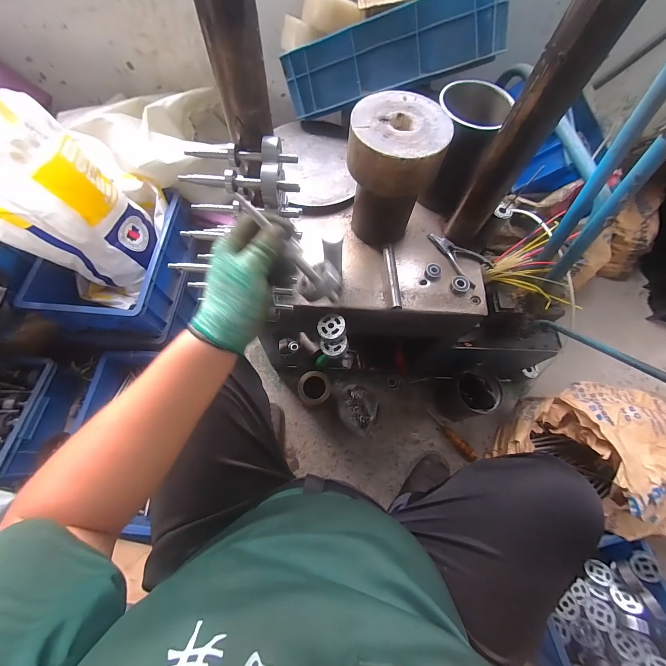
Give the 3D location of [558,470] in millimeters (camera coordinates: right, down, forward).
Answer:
(326, 199, 443)

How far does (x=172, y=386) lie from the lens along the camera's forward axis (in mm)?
313

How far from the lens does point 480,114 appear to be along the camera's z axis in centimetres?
57.3

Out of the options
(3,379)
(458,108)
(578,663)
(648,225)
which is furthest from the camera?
(648,225)

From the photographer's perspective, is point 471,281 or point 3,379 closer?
point 471,281

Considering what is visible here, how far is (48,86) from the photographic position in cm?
89.0

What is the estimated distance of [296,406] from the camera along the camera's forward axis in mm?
923

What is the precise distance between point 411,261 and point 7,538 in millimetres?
623

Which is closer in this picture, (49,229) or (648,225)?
(49,229)

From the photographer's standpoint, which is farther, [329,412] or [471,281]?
[329,412]

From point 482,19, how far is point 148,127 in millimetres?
762

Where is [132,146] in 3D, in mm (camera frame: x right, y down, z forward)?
(-502, -466, 753)

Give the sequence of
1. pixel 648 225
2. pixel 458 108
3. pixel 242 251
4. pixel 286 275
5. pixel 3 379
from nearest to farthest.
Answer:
pixel 242 251
pixel 286 275
pixel 458 108
pixel 3 379
pixel 648 225

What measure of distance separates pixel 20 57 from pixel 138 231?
0.596 metres

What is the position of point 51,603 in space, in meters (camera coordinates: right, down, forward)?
(-0.185, 0.177, 0.203)

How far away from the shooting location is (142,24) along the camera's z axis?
78.5 centimetres

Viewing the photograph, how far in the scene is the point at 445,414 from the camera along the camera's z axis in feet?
3.004

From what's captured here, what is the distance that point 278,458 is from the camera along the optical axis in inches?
20.59

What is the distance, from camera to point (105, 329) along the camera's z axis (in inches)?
32.59

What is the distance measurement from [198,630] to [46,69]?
1.353 m

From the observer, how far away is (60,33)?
777 millimetres

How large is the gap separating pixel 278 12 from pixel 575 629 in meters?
1.552

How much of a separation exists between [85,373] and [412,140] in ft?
3.247
